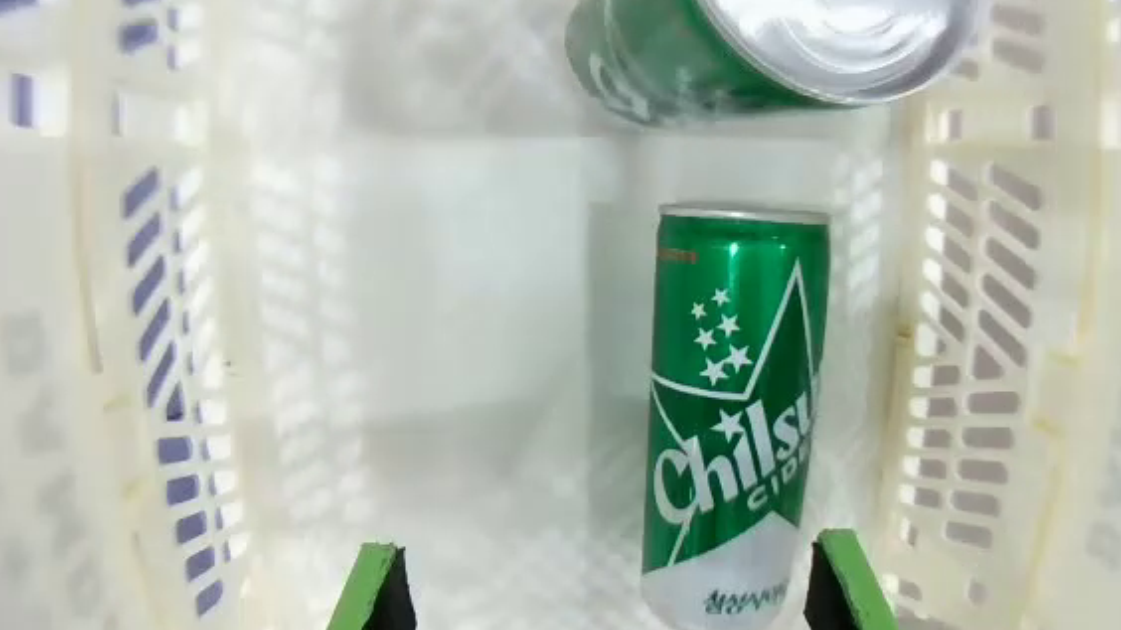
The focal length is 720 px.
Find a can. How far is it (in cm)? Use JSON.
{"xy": [742, 269], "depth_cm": 17.5}
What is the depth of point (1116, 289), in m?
0.146
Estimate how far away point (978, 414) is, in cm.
20.6
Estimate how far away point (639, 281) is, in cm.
23.2
